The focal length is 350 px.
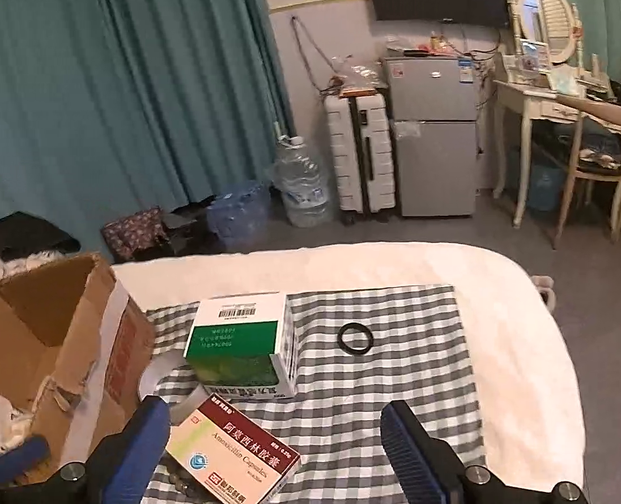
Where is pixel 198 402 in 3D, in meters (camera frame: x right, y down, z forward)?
(-0.111, 0.147, 0.311)

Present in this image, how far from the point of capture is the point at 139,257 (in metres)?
1.623

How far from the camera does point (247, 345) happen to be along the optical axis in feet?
0.927

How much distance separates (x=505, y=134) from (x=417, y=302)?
1.672 metres

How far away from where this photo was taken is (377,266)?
1.483 ft

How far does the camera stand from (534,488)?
0.637 feet

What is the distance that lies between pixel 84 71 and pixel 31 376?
5.746 feet

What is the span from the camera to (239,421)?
0.879 feet

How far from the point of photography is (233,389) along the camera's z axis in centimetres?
30.8

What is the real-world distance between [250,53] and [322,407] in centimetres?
192.0

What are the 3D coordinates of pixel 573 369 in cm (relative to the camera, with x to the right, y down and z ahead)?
(28.4, 10.7, 27.9)

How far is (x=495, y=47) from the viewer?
1430mm

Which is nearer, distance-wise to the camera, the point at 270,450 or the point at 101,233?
the point at 270,450

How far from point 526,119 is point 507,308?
4.367ft

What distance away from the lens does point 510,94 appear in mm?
1336

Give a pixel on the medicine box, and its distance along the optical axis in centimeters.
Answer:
[232, 455], 24.2 centimeters

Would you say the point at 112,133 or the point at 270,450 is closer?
the point at 270,450

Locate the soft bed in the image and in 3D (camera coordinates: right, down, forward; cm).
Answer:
(520, 326), at (23.4, 7.1, 33.1)

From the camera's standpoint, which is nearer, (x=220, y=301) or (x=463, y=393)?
(x=463, y=393)
